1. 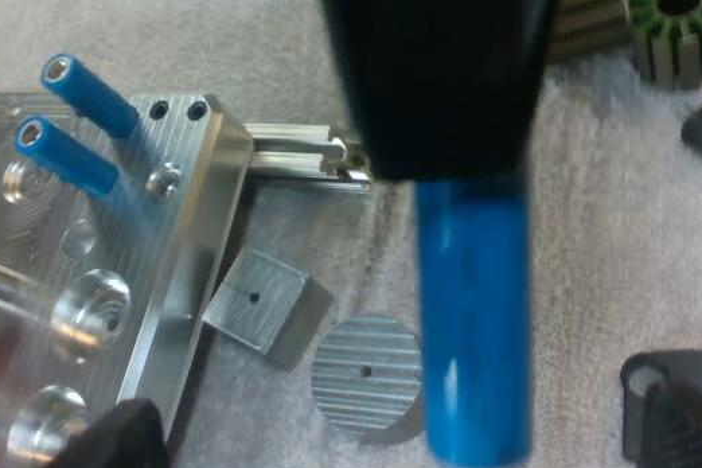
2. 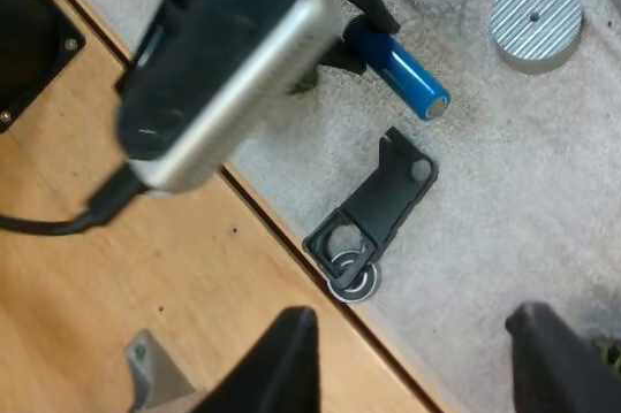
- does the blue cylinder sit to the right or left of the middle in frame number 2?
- right
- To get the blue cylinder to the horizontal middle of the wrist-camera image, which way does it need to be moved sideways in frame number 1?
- right
